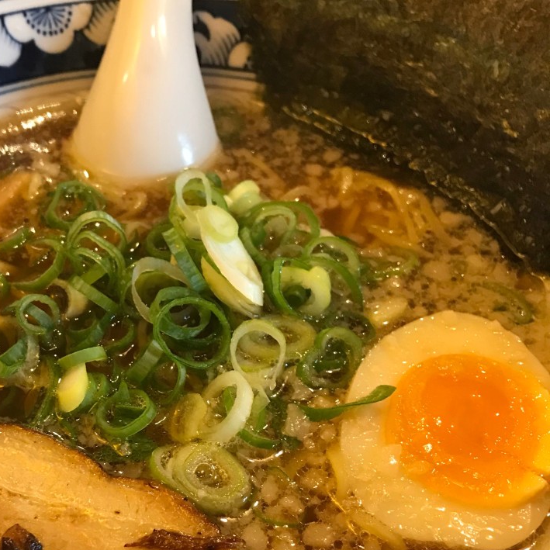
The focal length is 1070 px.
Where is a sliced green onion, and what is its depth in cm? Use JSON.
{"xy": [230, 253], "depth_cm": 20.7}
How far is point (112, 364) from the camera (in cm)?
21.0
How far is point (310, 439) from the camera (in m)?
0.20
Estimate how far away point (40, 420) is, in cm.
20.1
